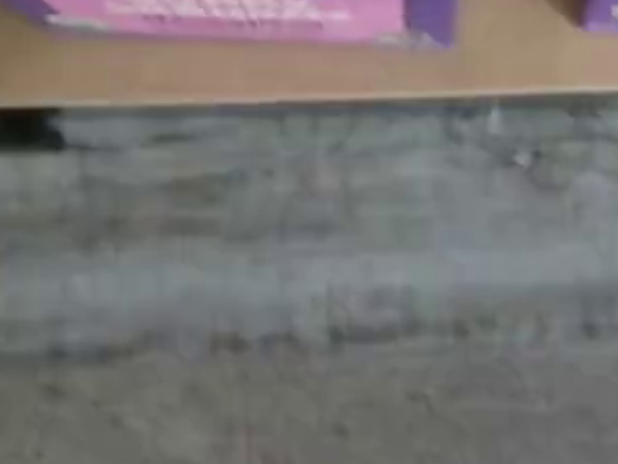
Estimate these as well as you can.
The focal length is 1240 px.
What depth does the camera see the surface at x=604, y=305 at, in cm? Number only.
48.4
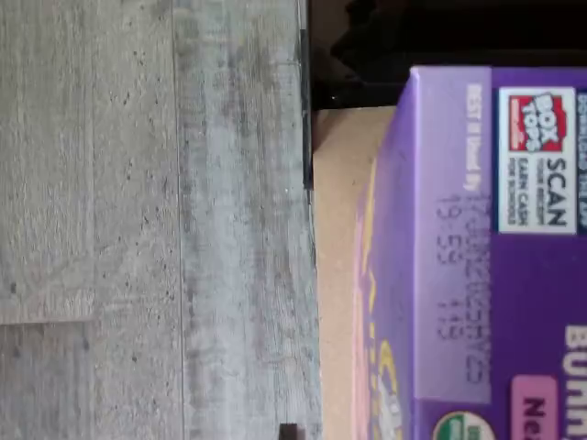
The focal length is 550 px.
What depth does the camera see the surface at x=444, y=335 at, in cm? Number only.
9.3
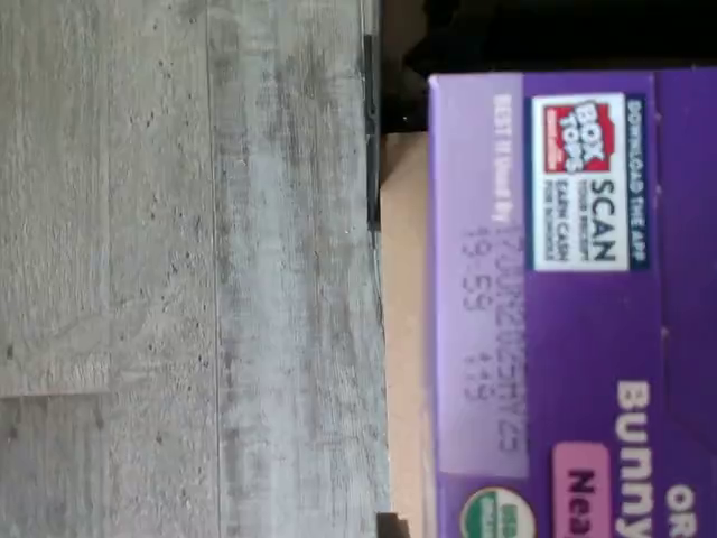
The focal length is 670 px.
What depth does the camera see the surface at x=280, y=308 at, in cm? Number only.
36.7
